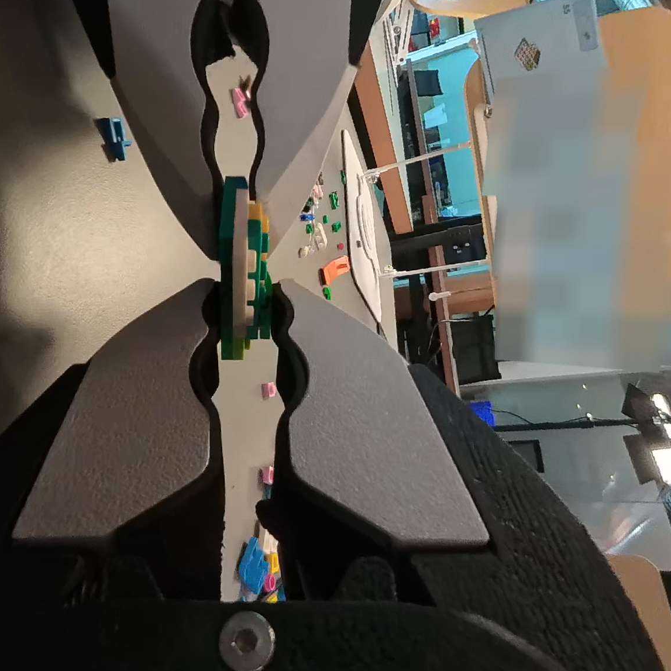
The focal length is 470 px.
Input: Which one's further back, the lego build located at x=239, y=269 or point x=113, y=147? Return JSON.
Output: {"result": "point x=113, y=147"}
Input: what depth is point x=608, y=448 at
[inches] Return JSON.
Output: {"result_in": 157}
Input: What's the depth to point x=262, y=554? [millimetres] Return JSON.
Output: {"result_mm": 220}
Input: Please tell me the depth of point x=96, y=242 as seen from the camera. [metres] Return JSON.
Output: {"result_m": 0.14}
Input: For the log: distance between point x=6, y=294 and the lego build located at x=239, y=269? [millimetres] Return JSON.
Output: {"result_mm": 62}
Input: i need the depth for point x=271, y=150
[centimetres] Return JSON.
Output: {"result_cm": 12}
